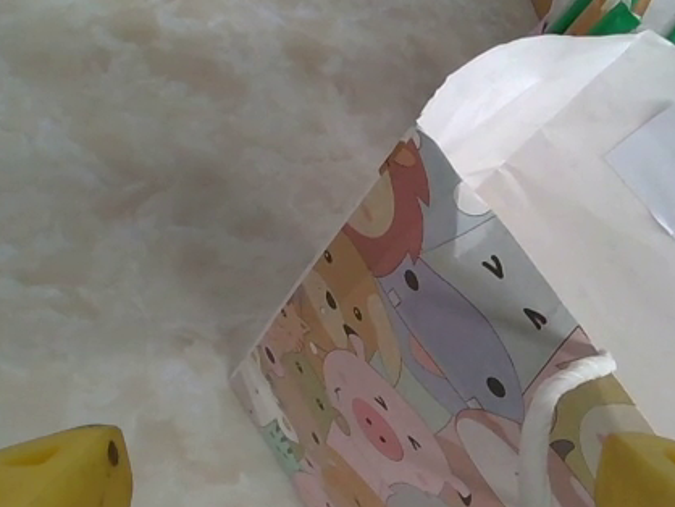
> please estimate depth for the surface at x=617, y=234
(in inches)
~10.1 inches
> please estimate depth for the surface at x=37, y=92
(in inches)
~16.4 inches
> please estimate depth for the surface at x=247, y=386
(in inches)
~13.9 inches
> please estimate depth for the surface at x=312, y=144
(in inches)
~18.7 inches
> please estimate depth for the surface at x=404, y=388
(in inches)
~8.1 inches
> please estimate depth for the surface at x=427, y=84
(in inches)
~21.4 inches
